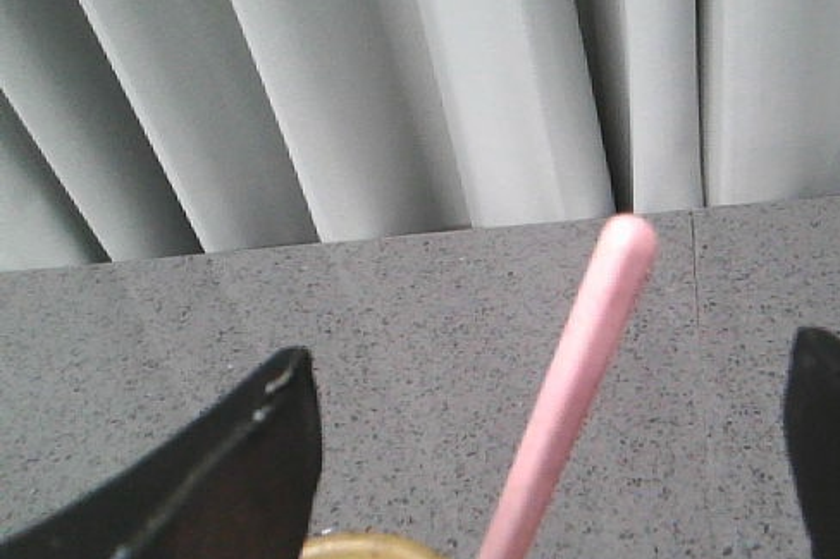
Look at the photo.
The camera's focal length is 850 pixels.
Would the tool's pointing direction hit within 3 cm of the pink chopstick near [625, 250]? yes
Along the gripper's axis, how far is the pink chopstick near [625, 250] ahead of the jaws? 0.6 in
